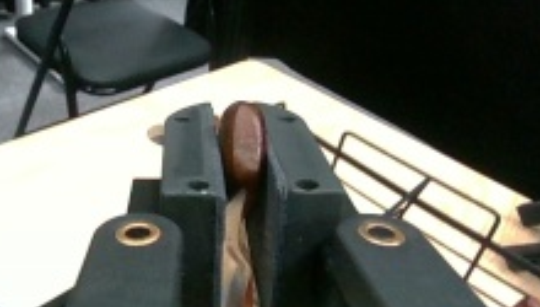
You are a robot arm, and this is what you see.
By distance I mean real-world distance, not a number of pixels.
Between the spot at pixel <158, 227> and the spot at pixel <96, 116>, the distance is 0.57m.
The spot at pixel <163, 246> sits 0.07m from the camera.
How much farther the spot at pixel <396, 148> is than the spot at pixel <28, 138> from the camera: 0.13m.
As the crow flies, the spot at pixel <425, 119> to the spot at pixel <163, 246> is 1.56m.
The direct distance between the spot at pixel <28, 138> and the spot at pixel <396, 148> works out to 0.43m.
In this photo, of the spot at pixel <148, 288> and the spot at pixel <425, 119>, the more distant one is the spot at pixel <425, 119>.
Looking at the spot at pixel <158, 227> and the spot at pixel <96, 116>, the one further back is the spot at pixel <96, 116>.
